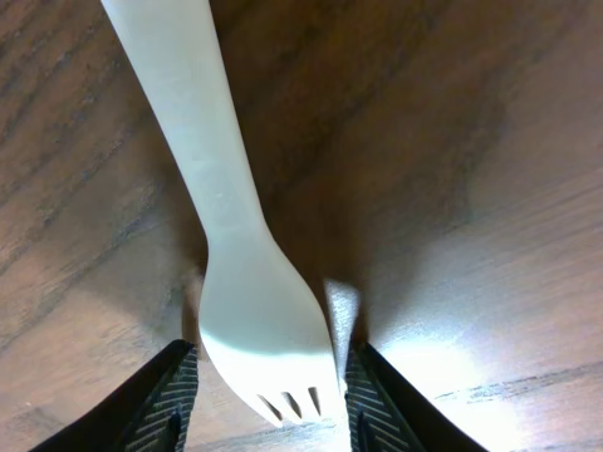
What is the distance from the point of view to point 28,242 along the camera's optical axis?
0.284 feet

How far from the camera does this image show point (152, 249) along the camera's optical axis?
0.281 ft

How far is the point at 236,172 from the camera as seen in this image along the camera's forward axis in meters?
0.076

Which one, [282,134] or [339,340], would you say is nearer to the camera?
[282,134]

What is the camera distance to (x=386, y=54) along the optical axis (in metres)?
0.067

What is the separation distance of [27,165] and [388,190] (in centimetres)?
7.2

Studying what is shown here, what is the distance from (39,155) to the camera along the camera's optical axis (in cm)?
7.7

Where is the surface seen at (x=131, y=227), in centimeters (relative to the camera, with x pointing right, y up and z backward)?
(-3.6, 0.0, -8.4)

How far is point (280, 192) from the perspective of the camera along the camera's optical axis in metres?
0.079

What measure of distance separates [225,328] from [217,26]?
0.060 metres

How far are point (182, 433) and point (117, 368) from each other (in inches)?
0.95

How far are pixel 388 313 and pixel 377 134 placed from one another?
3.9cm

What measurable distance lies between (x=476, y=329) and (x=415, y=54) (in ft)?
0.192

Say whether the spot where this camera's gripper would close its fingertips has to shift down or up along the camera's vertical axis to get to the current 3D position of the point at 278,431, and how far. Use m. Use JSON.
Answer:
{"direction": "down", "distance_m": 0.020}

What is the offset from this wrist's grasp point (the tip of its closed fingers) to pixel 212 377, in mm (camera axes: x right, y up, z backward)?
(-15, -4, -7)

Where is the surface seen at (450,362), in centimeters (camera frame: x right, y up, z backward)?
(3.4, -3.1, -9.5)

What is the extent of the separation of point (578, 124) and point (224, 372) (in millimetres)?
86

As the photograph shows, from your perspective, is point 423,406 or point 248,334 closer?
point 423,406

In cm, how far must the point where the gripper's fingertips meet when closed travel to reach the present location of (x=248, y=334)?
1.2

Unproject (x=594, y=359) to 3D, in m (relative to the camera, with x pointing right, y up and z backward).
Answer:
(0.063, -0.029, -0.093)

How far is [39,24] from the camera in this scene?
0.067 m

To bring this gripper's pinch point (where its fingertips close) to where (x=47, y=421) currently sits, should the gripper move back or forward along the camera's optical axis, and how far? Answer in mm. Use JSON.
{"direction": "forward", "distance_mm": 19}

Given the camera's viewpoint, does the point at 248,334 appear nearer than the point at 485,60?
No

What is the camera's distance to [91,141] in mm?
75

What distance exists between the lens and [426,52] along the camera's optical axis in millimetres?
67
